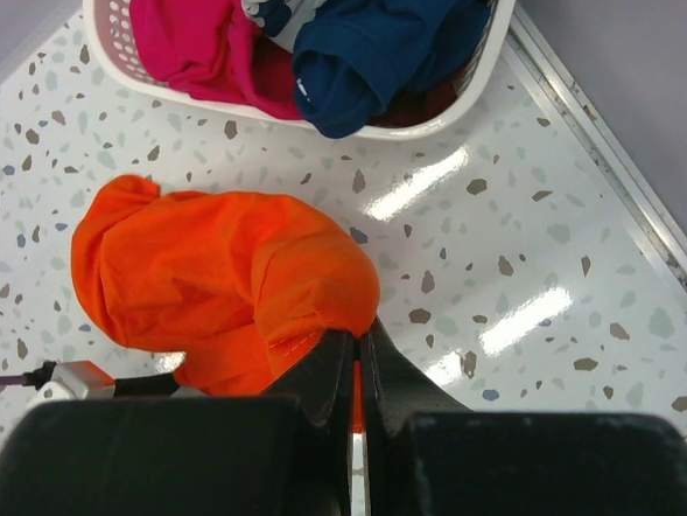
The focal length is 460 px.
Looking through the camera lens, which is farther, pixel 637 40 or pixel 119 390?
pixel 119 390

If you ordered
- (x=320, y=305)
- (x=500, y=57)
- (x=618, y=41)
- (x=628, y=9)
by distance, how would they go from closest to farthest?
1. (x=320, y=305)
2. (x=628, y=9)
3. (x=618, y=41)
4. (x=500, y=57)

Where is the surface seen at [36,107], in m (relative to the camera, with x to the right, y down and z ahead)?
(-0.343, -0.168, 0.525)

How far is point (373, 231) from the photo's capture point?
454 mm

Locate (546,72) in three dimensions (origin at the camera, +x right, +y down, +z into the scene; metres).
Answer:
(0.192, -0.175, 0.426)

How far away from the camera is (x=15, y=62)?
0.53 metres

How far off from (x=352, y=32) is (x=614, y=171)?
11.13 inches

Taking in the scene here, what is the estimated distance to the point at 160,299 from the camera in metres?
0.46

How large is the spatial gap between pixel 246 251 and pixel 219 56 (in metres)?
0.16

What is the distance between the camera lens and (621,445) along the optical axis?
31 millimetres

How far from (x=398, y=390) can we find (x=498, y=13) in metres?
0.34

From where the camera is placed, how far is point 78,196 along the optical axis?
521mm

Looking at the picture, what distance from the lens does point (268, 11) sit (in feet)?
1.05

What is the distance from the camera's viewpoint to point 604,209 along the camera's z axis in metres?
0.41

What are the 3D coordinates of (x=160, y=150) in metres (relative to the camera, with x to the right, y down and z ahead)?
(-0.195, -0.115, 0.496)

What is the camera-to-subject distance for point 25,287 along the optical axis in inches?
21.42

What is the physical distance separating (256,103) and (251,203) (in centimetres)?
8.5

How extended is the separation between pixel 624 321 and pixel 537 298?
0.08m

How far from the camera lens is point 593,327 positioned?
0.42 meters

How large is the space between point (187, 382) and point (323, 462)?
47.2 centimetres

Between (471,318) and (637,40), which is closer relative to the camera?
(637,40)

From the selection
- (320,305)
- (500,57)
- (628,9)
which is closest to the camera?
(320,305)
